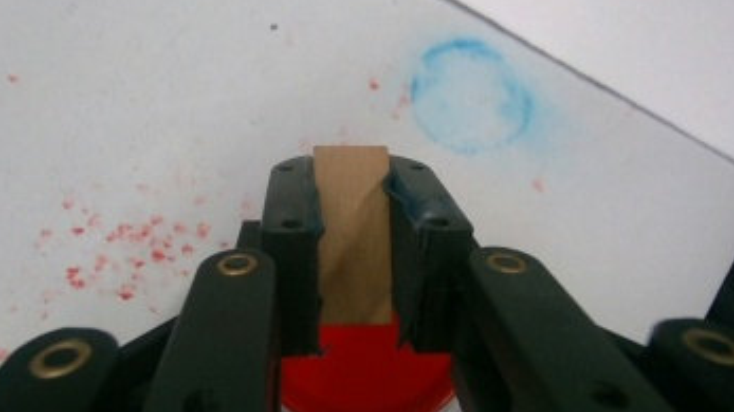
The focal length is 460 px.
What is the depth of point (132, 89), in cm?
18.0
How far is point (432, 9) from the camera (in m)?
0.19
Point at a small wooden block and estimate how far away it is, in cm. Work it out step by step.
Pixel: (350, 167)
Edge pixels: (350, 145), (355, 323)
Size in the image = √((355 - 350)² + (323 - 145)²) = 178 px
True size ≈ 3.9 cm
Distance = focal length · true size / size in the image = 460 · 3.9 / 178 = 10.1 cm
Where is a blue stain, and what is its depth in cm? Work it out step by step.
Pixel: (470, 100)
Edge pixels: (428, 51), (504, 145)
Size in the image = √((504 - 428)² + (145 - 51)²) = 121 px
True size ≈ 4.8 cm
Distance = focal length · true size / size in the image = 460 · 4.8 / 121 = 18.2 cm
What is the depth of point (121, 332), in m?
0.15
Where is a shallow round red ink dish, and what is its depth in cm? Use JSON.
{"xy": [371, 389], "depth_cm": 13.4}
